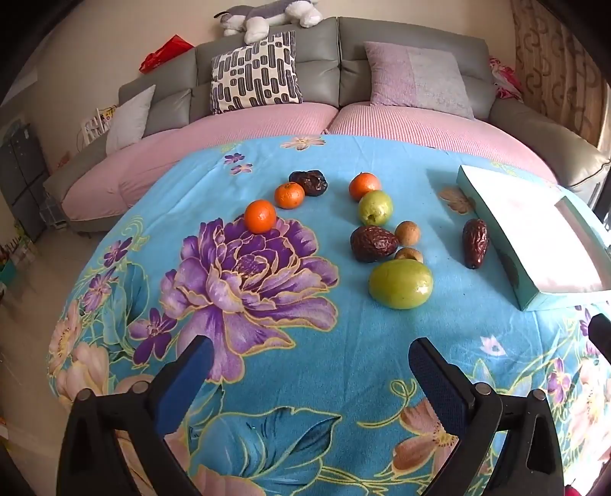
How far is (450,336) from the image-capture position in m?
0.143

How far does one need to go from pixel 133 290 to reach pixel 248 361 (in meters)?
0.200

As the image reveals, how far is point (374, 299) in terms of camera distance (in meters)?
0.181

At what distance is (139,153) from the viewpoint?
32.17 inches

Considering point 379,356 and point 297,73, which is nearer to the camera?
point 379,356

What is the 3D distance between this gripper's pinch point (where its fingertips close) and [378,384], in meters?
0.059

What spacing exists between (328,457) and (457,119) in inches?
33.66

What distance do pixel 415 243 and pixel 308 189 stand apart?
0.151 m

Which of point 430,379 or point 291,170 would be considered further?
point 291,170

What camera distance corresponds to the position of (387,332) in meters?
0.158

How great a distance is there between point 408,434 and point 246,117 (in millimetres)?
1001

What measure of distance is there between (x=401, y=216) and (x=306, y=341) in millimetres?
176

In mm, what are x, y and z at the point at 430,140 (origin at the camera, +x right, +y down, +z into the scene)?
(286, -304, 440)

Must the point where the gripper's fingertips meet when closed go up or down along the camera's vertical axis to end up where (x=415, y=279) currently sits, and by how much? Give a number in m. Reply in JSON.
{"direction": "up", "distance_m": 0.027}

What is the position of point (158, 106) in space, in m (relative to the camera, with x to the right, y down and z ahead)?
(-0.947, -1.017, 0.970)

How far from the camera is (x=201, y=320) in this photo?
0.194 m

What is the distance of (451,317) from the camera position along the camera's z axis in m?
0.154

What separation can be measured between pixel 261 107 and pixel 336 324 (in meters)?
0.961

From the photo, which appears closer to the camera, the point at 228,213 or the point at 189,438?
the point at 189,438

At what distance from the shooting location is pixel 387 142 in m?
0.419

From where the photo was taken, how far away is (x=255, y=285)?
8.34 inches

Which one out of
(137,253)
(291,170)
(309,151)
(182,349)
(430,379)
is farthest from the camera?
(309,151)

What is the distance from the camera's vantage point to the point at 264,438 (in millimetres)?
118

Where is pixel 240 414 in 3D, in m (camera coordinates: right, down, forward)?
(-0.046, 0.098, 0.131)

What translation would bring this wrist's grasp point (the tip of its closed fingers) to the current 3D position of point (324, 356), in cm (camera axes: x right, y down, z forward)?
(1.1, 2.6, 2.4)

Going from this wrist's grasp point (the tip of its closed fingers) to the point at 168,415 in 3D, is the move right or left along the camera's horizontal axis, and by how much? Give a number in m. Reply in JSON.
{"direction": "left", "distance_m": 0.048}

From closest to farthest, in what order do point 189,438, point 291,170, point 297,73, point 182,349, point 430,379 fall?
point 430,379, point 189,438, point 182,349, point 291,170, point 297,73
